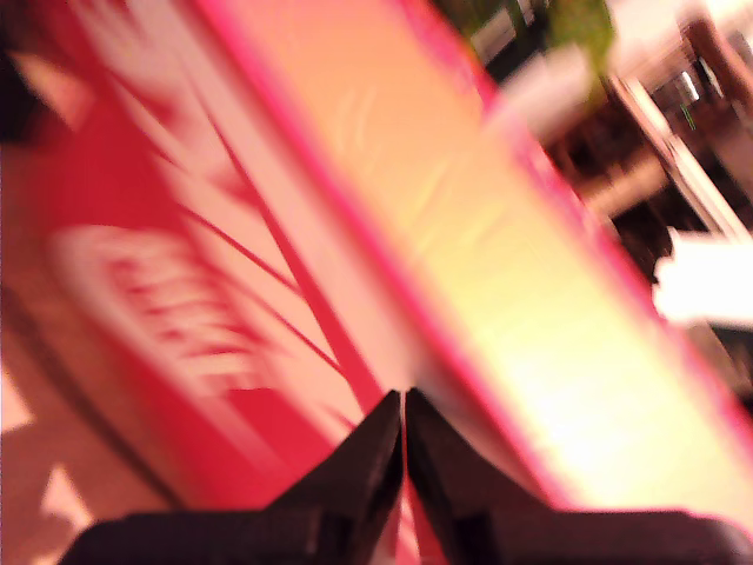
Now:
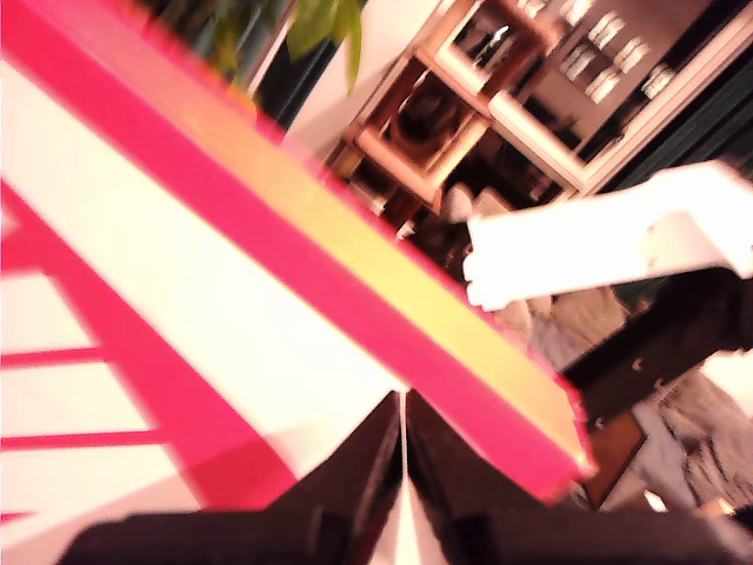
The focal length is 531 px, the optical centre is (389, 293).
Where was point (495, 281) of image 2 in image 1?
[684, 292]
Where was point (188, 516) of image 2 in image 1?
on the gripper
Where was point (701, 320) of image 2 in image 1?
out of view
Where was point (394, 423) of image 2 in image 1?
on the gripper
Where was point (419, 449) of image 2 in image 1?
on the gripper
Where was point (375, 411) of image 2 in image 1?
on the gripper
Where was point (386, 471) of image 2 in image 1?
on the gripper
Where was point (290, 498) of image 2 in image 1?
on the gripper
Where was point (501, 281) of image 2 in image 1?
[690, 290]
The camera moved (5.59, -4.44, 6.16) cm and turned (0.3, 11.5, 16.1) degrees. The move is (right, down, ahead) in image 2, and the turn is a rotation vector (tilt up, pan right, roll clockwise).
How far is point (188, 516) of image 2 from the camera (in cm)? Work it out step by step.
In image 1: it moves with the camera, so can't triangulate
Depth by eye ≈ 5.8 cm
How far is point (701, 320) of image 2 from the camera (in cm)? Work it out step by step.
In image 1: out of view, so can't triangulate
Depth by eye ≈ 41.1 cm
